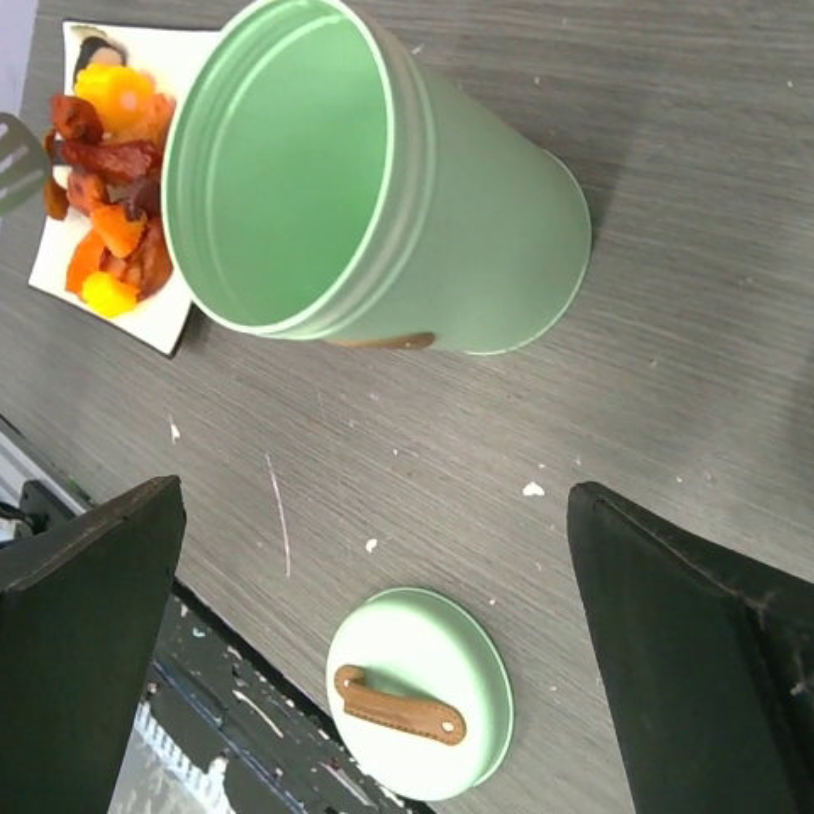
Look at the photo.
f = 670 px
Q1. Based on this photo, does the food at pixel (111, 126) appear left of the end effector? Answer yes or no.
A1. Yes

Q2. Would moving the gripper left take it away from the white plate at pixel (172, 55)? Answer yes or no.
A2. No

Q3. Along the gripper's pointing axis, does a displacement of 6.6 inches leave the fingertips short of the plane level with the white plate at pixel (172, 55)? Answer yes or no.
A3. Yes

